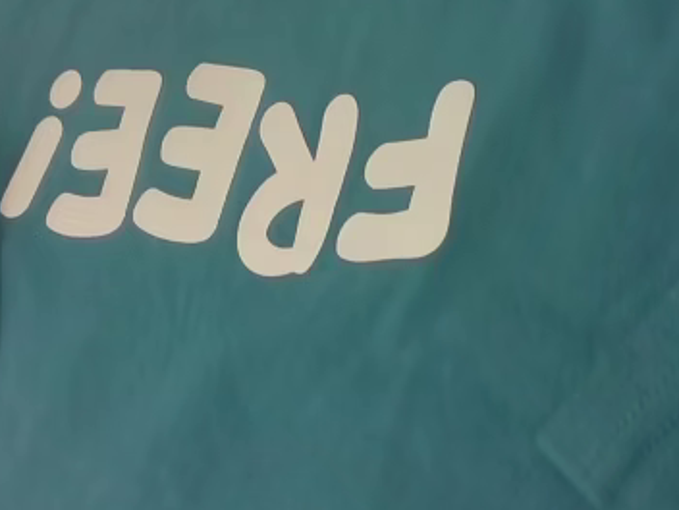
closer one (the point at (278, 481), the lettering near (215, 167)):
point at (278, 481)
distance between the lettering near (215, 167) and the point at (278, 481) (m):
0.10
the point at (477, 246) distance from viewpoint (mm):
271
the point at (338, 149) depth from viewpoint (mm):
307
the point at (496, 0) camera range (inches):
11
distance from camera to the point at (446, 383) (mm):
265
